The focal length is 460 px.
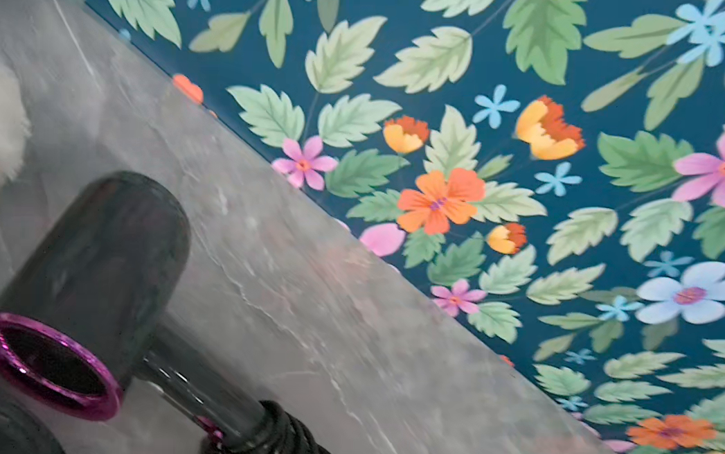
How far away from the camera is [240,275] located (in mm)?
358

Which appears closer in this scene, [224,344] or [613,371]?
[224,344]

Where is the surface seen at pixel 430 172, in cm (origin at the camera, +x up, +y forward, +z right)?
(4.4, 48.8, 5.5)

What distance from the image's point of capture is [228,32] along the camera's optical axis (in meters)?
0.400

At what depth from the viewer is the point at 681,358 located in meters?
0.642

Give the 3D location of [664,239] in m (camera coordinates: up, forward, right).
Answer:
(-0.018, 0.533, 0.261)

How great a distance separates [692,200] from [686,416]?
348 millimetres

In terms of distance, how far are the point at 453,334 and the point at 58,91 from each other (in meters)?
0.471

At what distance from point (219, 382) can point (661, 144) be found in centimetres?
40.1

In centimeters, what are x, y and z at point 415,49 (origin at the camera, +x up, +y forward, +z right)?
(12.7, 41.7, 3.3)

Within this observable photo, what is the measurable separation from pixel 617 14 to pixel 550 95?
5.8 cm

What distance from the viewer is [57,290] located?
172 mm

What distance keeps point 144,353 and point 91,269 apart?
0.051 m

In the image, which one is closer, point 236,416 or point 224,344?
point 236,416

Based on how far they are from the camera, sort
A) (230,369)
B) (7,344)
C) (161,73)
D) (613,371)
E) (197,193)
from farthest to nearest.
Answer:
(613,371), (161,73), (197,193), (230,369), (7,344)

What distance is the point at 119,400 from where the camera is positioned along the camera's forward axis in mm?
186

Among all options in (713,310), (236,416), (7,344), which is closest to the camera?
(7,344)

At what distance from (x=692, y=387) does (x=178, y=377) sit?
0.657 meters

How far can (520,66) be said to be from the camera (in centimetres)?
42.9

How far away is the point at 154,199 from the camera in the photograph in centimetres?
23.5

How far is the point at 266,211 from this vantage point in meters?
0.418

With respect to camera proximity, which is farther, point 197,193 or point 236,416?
point 197,193

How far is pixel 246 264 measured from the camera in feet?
1.212
